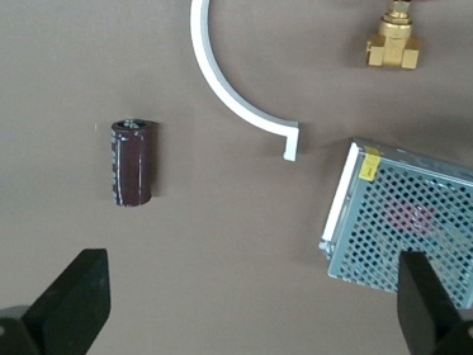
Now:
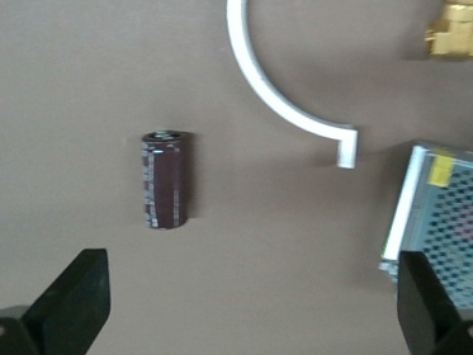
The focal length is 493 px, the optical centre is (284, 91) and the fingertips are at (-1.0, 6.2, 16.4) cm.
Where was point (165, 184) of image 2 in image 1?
[130, 167]
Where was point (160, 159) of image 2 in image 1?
[126, 145]
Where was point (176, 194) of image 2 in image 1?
[141, 177]
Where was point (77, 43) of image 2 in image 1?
[55, 38]
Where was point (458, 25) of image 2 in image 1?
[391, 41]
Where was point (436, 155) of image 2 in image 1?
[366, 153]
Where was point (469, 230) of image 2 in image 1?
[392, 218]
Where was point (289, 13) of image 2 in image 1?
[247, 20]
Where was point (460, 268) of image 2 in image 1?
[383, 249]
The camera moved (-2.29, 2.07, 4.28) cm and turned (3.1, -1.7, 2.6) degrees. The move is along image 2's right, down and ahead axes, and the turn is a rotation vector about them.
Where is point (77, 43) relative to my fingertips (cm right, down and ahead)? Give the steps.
Match in image 1: (55, 38)
Lens distortion: small
Corrected for the turn = (55, 38) rotated by (-3.1, 1.7, -2.6) degrees = (72, 75)
Shift in y = 75 - 43 = 32 px
Pixels from centre = 75 - 91 = -16 px
Depth = (focal length * move down - pixels from centre * move ahead) / shift = (493 * 2.07 - (-16) * 4.28) / 32 = (1020.51 - (-68.48)) / 32 = 1088.99 / 32 = 34.0 cm
Right of the camera = (x - centre x) * depth / focal length = (77 - 284) * 34.0 / 493 = -14.3 cm
Down from the camera = (y - centre y) * depth / focal length = (43 - 91) * 34.0 / 493 = -3.3 cm
Offset = (right, down, depth) - fingertips = (-14.3, -3.3, 34.0) - (-1.0, 6.2, 16.4) = (-13.3, -9.5, 17.6) cm
Would closing now pinch that exact spot? no
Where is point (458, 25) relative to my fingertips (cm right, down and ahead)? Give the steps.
Match in image 1: (391, 41)
Lens distortion: small
Corrected for the turn = (391, 41) rotated by (-3.1, 1.7, -2.6) degrees = (404, 62)
Shift in x = 404 - 458 = -54 px
Pixels from centre = 404 - 284 = 120 px
Depth = (focal length * move right - pixels from centre * move ahead) / shift = (493 * (-2.29) - 120 * 4.28) / (-54) = (-1128.97 - 513.6) / (-54) = -1642.57 / (-54) = 30.4 cm
Right of the camera = (x - centre x) * depth / focal length = (458 - 284) * 30.4 / 493 = 10.7 cm
Down from the camera = (y - centre y) * depth / focal length = (25 - 91) * 30.4 / 493 = -4.1 cm
Offset = (right, down, depth) - fingertips = (10.7, -4.1, 30.4) - (-1.0, 6.2, 16.4) = (11.7, -10.3, 14.0) cm
Would closing now pinch that exact spot? no
